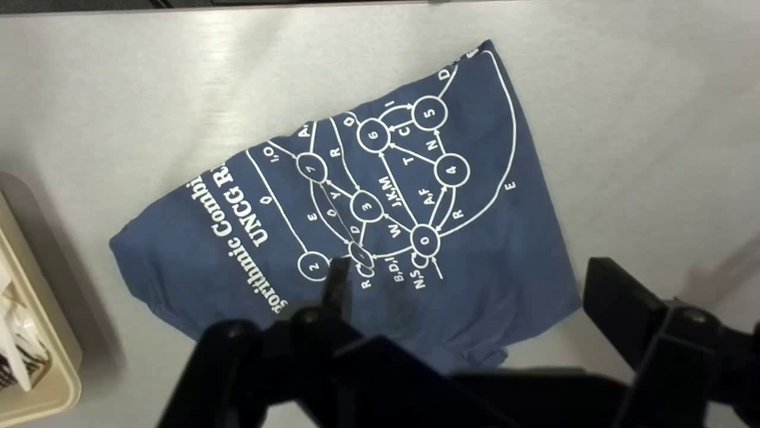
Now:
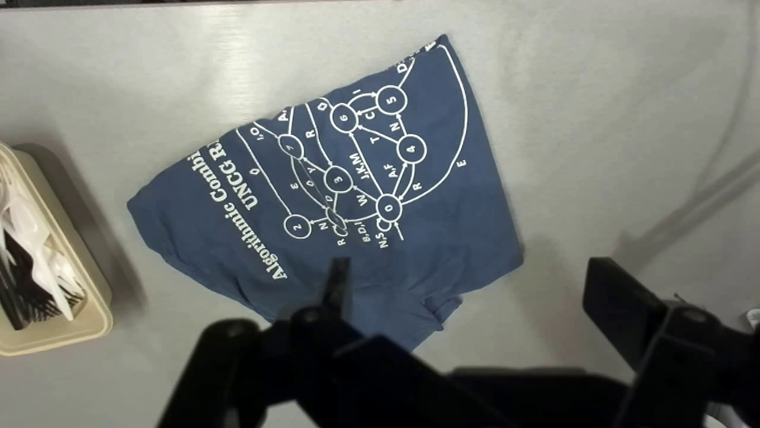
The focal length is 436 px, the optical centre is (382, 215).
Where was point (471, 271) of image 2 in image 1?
[522, 316]
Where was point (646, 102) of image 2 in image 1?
[712, 115]
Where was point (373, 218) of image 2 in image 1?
[407, 252]
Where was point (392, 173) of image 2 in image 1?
[428, 200]
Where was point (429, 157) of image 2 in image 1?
[472, 180]
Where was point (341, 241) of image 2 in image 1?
[365, 283]
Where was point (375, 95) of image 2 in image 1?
[411, 107]
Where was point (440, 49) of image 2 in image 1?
[485, 55]
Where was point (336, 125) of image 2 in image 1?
[364, 143]
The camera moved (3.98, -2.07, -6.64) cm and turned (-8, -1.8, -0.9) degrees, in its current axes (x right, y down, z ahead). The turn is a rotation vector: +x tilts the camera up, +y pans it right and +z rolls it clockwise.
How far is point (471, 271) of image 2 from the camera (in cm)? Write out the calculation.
Match in image 1: (522, 316)
Lens distortion: small
With the camera's turn undone = (522, 316) rotated by (8, 1.8, 0.9) degrees = (533, 256)
Shift in x = 533 - 471 = 62 px
Pixels from centre = 533 - 382 = 151 px
Depth = (focal length * move right - pixels from centre * move ahead) / shift = (436 * 3.98 - 151 * (-6.64)) / 62 = (1735.28 - (-1002.64)) / 62 = 2737.92 / 62 = 44.2 cm
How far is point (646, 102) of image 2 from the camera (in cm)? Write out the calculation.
Match in image 1: (712, 115)
Lens distortion: small
With the camera's turn undone = (712, 115) rotated by (8, 1.8, 0.9) degrees = (751, 51)
Shift in x = 751 - 646 = 105 px
Pixels from centre = 751 - 382 = 369 px
Depth = (focal length * move right - pixels from centre * move ahead) / shift = (436 * 3.98 - 369 * (-6.64)) / 105 = (1735.28 - (-2450.16)) / 105 = 4185.44 / 105 = 39.9 cm
